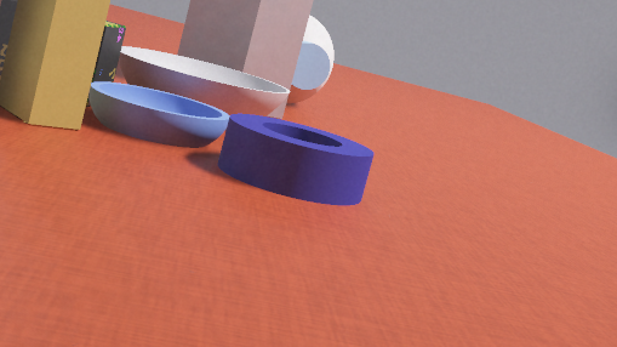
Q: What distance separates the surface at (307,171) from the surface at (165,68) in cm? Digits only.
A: 12
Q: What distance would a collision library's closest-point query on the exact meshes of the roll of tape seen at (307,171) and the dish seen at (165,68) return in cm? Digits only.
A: 5
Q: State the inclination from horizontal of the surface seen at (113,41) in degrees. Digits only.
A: 90
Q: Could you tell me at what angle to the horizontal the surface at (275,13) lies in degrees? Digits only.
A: 90
